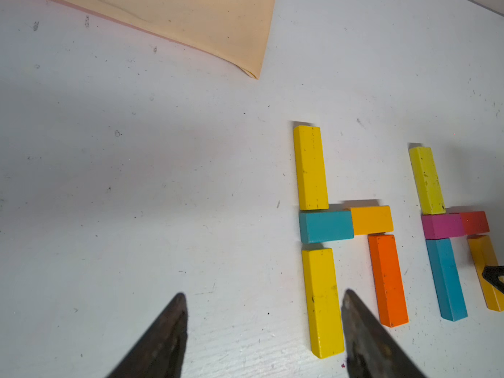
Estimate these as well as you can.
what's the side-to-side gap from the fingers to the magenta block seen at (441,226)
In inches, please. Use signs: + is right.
+9.4
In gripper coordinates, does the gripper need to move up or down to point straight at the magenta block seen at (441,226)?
down
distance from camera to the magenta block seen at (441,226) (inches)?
12.8
